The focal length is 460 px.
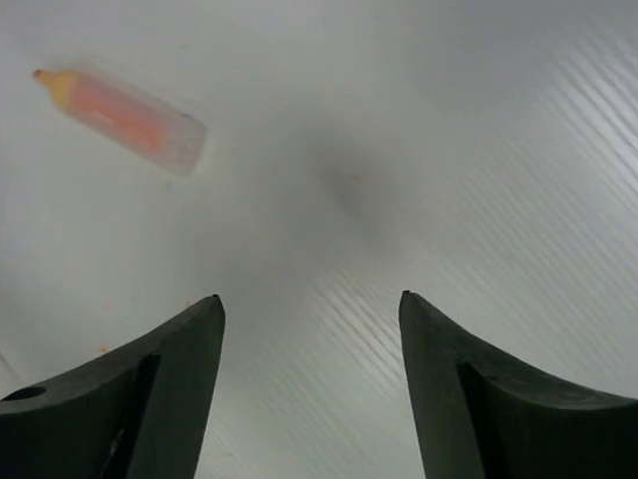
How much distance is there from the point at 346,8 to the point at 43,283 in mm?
233

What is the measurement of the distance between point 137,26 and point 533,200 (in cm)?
19.9

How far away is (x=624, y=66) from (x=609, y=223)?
0.059 metres

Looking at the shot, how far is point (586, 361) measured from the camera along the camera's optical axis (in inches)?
7.58

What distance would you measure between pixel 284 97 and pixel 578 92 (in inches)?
4.73

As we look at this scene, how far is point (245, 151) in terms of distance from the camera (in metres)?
0.220

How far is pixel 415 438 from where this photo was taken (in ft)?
0.737

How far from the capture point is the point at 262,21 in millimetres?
205

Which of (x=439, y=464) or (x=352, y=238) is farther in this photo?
(x=352, y=238)

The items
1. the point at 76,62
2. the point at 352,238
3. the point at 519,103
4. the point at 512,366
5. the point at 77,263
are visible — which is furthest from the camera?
the point at 77,263

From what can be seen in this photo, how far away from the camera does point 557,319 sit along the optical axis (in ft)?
0.632

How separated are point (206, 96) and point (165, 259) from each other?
0.290 feet

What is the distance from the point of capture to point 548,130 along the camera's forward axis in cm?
17.9

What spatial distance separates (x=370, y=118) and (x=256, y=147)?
56mm

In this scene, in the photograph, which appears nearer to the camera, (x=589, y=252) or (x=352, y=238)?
(x=589, y=252)

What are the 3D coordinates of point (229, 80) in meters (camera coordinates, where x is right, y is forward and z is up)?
(-0.041, 0.215, 0.074)

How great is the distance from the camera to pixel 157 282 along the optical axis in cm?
25.3

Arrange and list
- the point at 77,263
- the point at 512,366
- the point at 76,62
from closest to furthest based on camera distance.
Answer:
the point at 512,366 → the point at 76,62 → the point at 77,263

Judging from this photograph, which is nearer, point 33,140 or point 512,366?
point 512,366

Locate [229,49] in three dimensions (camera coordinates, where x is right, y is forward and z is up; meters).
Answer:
(-0.041, 0.212, 0.087)

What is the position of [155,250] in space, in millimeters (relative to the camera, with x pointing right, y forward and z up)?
(-87, 248, -6)

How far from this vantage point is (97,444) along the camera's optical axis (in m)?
0.070

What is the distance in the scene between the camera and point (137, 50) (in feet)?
0.743
